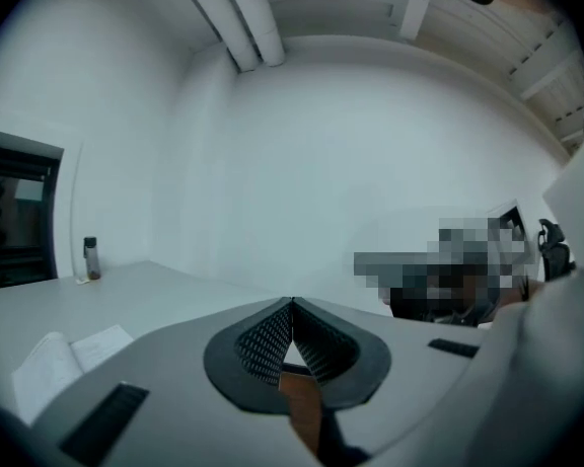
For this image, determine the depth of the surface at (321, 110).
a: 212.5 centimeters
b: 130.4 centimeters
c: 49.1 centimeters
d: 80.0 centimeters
d: 80.0 centimeters

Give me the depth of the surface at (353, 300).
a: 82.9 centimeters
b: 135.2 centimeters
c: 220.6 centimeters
a: 82.9 centimeters

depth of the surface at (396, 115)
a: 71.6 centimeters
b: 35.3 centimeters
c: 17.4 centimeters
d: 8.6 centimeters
a: 71.6 centimeters

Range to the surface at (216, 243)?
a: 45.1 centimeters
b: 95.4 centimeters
b: 95.4 centimeters

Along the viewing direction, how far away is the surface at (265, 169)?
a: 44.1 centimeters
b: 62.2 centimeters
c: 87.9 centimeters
c: 87.9 centimeters

